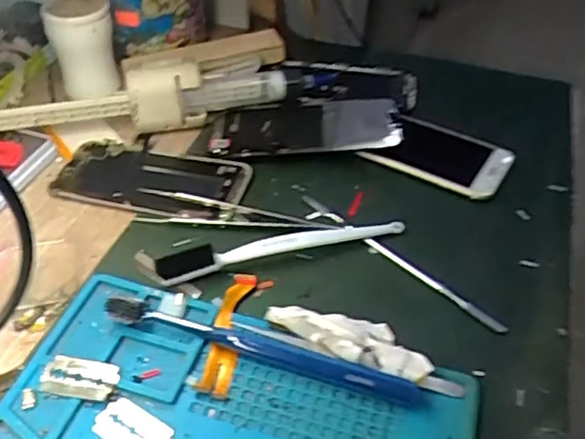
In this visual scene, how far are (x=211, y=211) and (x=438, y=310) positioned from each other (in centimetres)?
17.5

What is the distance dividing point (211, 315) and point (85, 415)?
90 mm

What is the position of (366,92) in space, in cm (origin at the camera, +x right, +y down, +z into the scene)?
(6.7, -11.5, 54.8)

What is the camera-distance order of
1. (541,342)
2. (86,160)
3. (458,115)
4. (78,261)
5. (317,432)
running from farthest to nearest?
(458,115) > (86,160) > (78,261) > (541,342) > (317,432)

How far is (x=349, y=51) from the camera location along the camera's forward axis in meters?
0.599

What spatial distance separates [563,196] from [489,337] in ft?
0.500

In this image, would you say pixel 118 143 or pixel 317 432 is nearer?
pixel 317 432

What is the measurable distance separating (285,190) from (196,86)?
116mm

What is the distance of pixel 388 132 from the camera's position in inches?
19.49

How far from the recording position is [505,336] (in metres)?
0.368

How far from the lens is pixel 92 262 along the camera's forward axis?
1.358 ft

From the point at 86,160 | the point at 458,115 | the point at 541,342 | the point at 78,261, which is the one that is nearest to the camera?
the point at 541,342

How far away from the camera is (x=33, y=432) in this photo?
317mm

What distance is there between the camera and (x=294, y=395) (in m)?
0.339

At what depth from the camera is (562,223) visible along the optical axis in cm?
43.5

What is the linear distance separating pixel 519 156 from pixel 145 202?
29.2 cm

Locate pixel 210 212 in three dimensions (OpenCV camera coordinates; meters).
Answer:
(-0.060, -0.005, 0.442)

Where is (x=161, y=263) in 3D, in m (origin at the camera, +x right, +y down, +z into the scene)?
(-0.083, 0.028, 0.382)

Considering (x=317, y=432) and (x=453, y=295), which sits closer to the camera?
(x=317, y=432)

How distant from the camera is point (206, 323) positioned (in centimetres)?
36.9

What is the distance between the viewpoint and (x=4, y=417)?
0.322 meters

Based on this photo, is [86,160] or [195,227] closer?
[195,227]

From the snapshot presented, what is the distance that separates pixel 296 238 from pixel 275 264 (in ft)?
0.071
